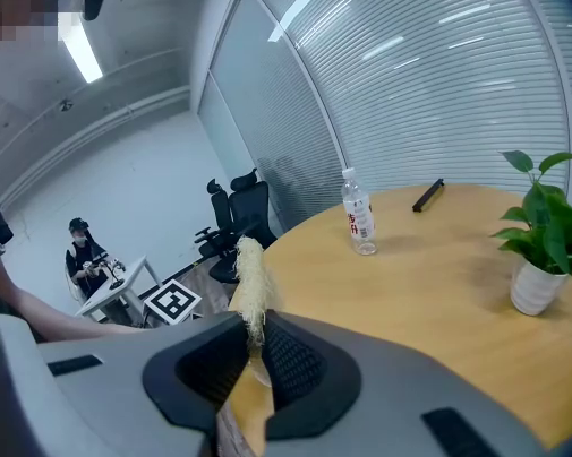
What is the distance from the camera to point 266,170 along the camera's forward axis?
175.9 centimetres

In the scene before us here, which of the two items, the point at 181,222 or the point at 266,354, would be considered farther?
the point at 181,222

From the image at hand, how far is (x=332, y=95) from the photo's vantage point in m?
0.808

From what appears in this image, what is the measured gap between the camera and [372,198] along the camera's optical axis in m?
0.762

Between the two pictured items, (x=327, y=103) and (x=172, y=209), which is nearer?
(x=327, y=103)

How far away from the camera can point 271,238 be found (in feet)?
4.633

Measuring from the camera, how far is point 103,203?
1.868m

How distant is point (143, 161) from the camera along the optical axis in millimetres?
2145

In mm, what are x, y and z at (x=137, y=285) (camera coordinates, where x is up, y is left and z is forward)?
(-1007, 2490, 2188)

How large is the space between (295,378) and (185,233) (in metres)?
3.104

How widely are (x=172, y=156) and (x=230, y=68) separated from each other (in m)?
1.850

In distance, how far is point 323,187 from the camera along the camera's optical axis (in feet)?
4.198

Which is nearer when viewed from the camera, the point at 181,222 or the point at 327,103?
the point at 327,103

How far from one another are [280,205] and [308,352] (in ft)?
6.142

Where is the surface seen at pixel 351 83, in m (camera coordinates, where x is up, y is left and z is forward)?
(0.719, -0.353, 0.691)

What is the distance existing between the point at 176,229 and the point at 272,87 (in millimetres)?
2566

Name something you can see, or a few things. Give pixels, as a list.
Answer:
- scrubber (253,278)
- person (85,261)

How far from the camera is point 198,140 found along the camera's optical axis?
2554 mm
